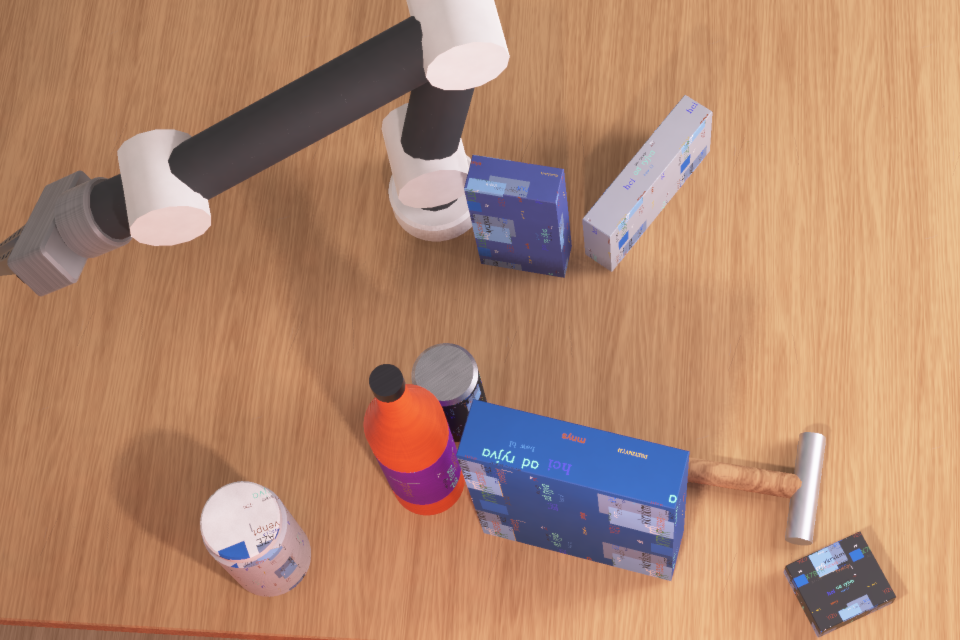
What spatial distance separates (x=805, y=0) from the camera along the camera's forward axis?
1898mm

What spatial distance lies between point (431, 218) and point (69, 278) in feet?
1.28

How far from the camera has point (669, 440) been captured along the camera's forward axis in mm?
1718

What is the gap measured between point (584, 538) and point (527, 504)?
89 mm

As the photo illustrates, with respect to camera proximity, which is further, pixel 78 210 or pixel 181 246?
pixel 181 246

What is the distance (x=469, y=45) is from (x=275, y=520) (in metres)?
0.48

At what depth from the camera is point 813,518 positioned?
1.65 m

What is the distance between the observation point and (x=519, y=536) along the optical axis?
65.71 inches

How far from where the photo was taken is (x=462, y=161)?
5.634ft

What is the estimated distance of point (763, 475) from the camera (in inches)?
65.71

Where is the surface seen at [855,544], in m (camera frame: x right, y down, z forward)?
(0.366, 0.219, 1.631)

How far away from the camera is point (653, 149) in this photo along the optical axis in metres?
1.75

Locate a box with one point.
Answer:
(839,584)

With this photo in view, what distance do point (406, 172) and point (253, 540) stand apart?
406 mm

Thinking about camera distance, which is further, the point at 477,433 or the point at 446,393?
the point at 446,393

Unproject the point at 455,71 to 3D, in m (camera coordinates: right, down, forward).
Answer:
(-0.022, -0.227, 1.530)

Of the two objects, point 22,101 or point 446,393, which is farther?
point 22,101

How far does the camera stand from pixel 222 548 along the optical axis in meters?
1.57
